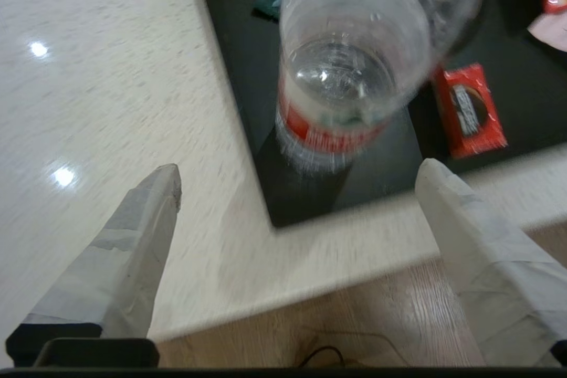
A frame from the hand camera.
Could you tell me how long the red sachet at x=471, y=125 is in the real world? Tell me briefly. It measures roughly 0.064 m.
